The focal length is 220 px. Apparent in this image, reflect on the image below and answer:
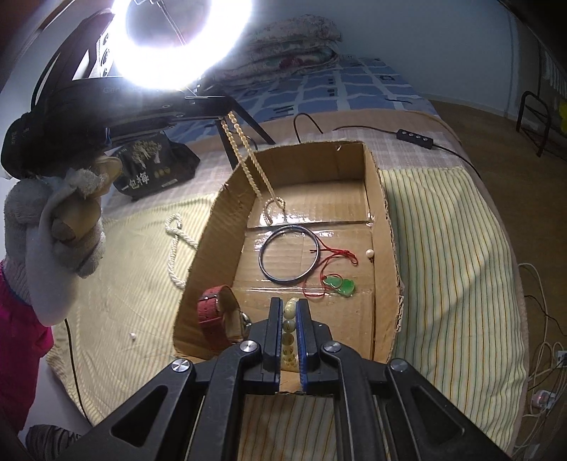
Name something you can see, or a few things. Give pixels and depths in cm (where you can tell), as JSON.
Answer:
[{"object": "green pendant", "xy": [340, 284], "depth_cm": 20.6}, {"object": "dark bangle", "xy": [290, 254]}, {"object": "bead bracelet", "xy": [289, 330]}, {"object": "red watch", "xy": [222, 316], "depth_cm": 16.8}]

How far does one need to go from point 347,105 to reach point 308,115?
0.13m

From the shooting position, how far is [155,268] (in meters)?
0.30

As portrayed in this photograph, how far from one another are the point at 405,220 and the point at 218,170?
0.36 metres

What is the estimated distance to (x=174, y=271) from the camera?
0.29m

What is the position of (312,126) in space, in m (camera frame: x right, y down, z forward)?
(0.059, -0.257, 0.414)

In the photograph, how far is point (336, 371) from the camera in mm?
71

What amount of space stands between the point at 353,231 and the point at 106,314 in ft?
1.43

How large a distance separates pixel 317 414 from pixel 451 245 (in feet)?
0.73

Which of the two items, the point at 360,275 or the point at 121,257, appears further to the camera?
the point at 121,257

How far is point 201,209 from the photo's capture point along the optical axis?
34.5 cm

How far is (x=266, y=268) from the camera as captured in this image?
0.24 metres

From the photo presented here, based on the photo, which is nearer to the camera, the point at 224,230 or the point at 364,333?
the point at 364,333

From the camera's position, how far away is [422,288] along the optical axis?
18.4 centimetres

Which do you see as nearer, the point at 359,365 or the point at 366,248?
the point at 359,365

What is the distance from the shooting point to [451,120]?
2.823 ft

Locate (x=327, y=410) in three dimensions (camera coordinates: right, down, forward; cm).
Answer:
(3.8, 14.4, 15.0)

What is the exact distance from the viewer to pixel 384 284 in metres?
0.17
